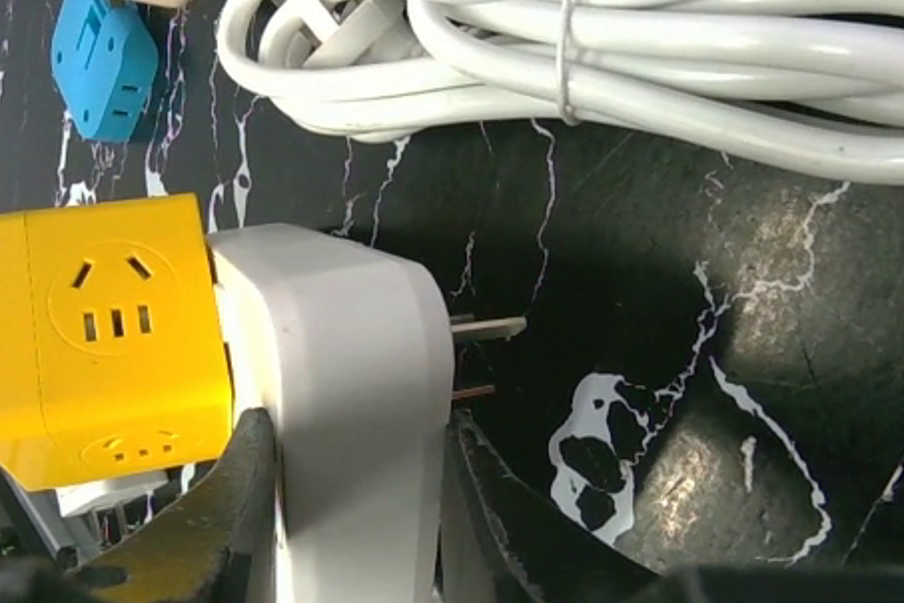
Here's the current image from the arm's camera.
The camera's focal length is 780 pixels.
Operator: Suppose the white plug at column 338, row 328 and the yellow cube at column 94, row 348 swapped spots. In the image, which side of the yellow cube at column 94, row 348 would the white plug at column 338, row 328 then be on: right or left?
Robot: Left.
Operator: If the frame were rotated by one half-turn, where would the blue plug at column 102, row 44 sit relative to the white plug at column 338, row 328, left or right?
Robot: Right.
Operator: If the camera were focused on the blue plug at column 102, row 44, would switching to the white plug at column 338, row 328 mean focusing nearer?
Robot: Yes.
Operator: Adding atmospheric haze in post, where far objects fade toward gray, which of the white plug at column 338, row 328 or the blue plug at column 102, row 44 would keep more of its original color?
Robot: The white plug.
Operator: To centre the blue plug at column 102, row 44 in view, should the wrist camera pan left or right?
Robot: Left.
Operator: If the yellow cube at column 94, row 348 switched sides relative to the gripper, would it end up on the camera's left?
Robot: No.
